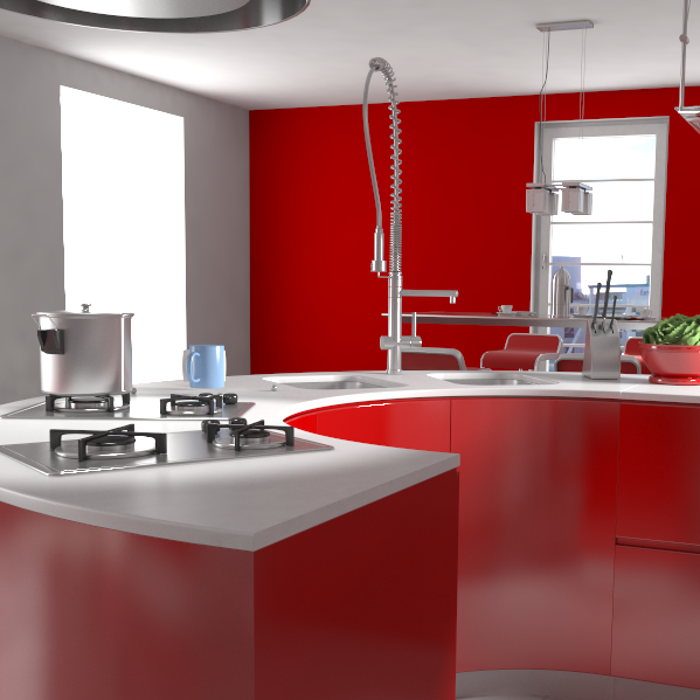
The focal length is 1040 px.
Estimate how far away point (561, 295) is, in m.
5.76
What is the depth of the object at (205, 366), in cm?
245.9
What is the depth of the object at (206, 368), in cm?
258.4
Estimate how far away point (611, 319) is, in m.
5.49
